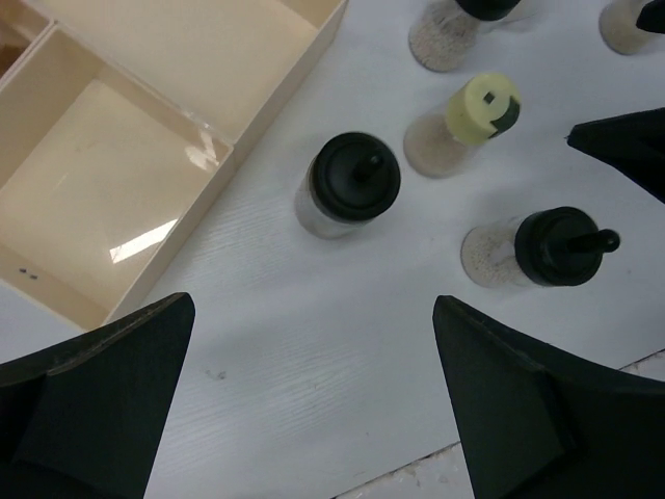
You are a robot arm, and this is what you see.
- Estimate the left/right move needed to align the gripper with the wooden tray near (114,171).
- left 17.8 centimeters
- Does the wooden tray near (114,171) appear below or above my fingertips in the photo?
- above
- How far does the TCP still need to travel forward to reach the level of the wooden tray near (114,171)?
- 19.3 centimeters
